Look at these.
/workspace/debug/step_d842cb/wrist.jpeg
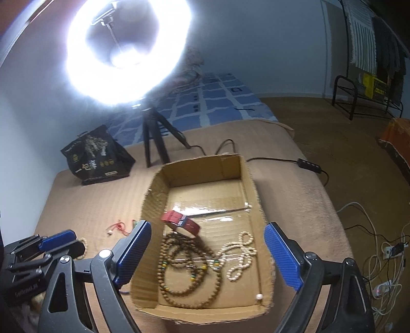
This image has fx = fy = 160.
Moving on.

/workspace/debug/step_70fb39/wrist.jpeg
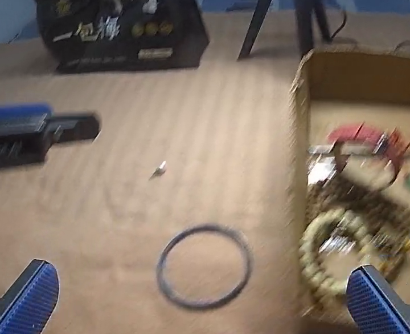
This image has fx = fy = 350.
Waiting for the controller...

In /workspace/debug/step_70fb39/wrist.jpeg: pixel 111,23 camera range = 43.5 centimeters
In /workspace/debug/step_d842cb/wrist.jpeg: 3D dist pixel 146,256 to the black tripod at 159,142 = 22.6 centimeters
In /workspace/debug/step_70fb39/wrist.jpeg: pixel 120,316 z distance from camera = 24.2 centimeters
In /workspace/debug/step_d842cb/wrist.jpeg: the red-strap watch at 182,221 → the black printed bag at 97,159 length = 34.8 centimeters
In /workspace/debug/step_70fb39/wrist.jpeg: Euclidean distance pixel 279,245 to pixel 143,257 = 10.8 centimeters
